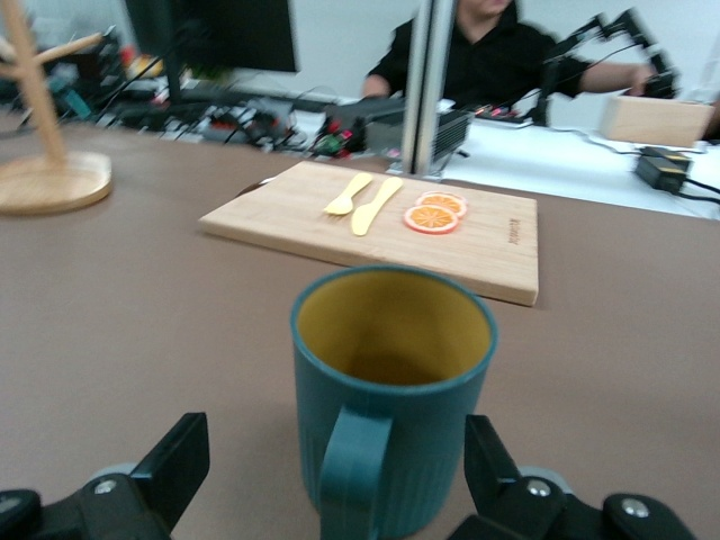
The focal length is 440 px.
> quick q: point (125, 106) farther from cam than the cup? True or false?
true
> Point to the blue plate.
This image doesn't seem to have a blue plate in it.
